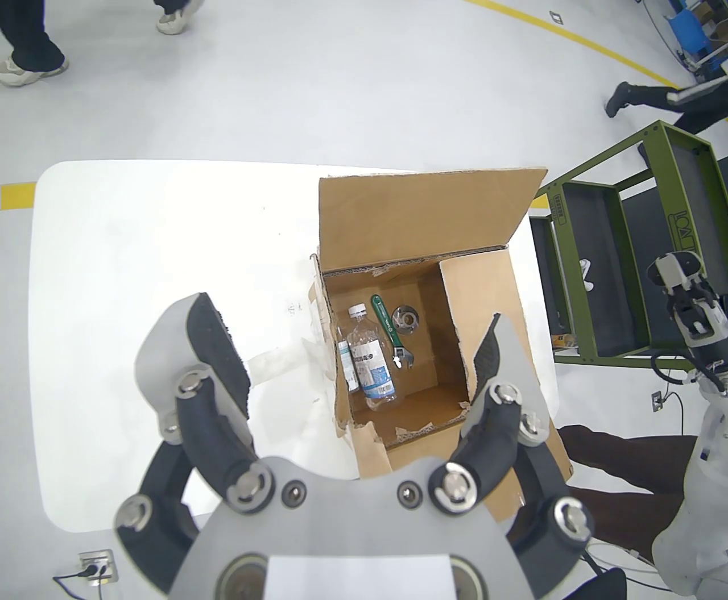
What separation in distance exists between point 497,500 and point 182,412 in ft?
1.291

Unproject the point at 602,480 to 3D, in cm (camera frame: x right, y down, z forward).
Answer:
(133.0, 95.7, 133.6)

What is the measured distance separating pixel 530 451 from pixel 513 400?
0.62 inches

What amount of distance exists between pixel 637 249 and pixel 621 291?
0.214 m

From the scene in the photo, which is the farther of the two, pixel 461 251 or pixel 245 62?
pixel 245 62

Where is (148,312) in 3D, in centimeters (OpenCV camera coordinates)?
(-33.3, 1.5, 42.6)

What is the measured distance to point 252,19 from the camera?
119.0cm

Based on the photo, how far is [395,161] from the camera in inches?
51.39

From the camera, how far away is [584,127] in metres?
1.785

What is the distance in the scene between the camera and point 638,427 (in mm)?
1509

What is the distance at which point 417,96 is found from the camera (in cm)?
139.6

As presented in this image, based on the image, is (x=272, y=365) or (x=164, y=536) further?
(x=272, y=365)

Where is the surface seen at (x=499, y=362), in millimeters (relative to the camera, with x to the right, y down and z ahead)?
(51, 21, 96)

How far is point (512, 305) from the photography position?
0.406 m

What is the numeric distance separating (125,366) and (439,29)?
88.08 inches

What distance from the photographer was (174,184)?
0.459 metres

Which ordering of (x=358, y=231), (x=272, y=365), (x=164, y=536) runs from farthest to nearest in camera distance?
(x=272, y=365) → (x=358, y=231) → (x=164, y=536)

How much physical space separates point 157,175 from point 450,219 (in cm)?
49.1

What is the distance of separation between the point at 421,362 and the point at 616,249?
1.100m

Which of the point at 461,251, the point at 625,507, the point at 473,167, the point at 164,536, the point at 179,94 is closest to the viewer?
the point at 164,536

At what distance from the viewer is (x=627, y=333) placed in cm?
98.6

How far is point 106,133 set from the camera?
37.96 inches

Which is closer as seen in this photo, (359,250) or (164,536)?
(164,536)
